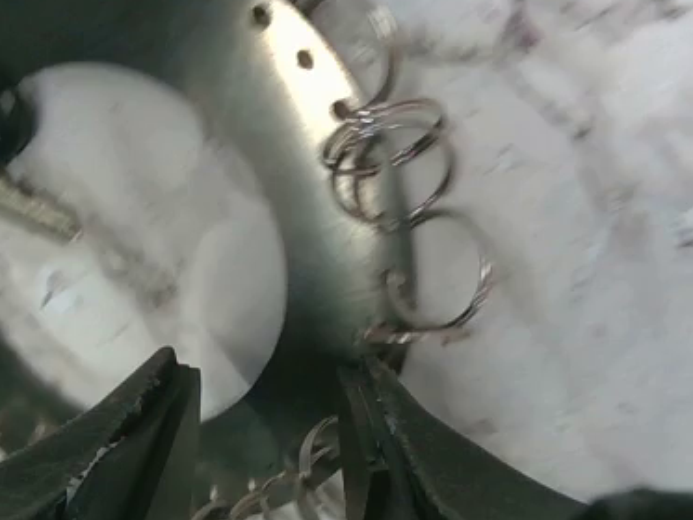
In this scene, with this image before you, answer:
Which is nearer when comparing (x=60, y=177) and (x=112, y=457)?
(x=112, y=457)

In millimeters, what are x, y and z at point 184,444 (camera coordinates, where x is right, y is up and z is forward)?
(-29, -33, 129)

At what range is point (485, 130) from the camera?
0.438 ft

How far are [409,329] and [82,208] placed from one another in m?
0.08

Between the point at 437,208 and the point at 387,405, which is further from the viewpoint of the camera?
the point at 437,208

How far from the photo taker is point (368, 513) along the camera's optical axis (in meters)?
0.11

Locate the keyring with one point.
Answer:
[257,130]

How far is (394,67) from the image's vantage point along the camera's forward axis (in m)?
0.13

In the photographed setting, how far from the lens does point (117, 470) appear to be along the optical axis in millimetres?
86

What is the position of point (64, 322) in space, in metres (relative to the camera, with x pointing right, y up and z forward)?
(-0.069, -0.015, 0.173)

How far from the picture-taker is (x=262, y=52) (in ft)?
0.46

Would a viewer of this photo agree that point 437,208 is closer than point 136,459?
No

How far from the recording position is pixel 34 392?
0.600ft

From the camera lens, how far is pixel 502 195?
0.447 feet

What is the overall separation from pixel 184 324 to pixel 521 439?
77mm

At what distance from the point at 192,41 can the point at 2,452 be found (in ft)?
0.41

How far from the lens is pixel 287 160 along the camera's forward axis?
14.5 cm

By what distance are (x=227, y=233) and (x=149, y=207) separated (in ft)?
0.06
